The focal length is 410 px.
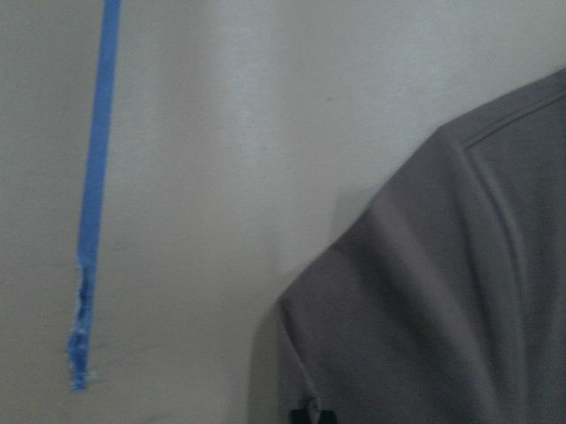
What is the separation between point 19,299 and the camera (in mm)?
192

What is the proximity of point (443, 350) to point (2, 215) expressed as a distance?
22.1 centimetres

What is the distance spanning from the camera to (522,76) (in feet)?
0.78

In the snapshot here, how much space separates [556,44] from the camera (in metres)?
0.24

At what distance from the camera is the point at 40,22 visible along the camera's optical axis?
0.752ft

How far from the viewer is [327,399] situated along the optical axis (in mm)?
184

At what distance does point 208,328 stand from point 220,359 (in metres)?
0.01

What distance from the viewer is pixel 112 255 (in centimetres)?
19.9

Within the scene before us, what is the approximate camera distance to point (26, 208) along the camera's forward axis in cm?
20.3

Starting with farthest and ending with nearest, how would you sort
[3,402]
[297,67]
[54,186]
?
[297,67]
[54,186]
[3,402]

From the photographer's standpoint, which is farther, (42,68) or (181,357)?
(42,68)

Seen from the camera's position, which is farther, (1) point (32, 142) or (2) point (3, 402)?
(1) point (32, 142)

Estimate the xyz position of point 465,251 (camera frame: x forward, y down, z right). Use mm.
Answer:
(210, 19, 93)

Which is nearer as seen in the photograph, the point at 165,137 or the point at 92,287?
the point at 92,287

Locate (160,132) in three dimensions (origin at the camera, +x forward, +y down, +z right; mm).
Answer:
(217, -43, -65)

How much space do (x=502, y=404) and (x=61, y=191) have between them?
23.7 cm

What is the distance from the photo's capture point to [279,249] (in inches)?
8.08

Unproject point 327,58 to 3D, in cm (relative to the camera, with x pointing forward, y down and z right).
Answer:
(23.4, -8.9, 2.5)

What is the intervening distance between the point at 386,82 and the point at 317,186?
0.07 metres

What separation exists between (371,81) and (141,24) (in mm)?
134

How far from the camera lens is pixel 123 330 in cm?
19.1

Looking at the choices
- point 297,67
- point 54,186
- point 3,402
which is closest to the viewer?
point 3,402

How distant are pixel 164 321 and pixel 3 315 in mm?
74
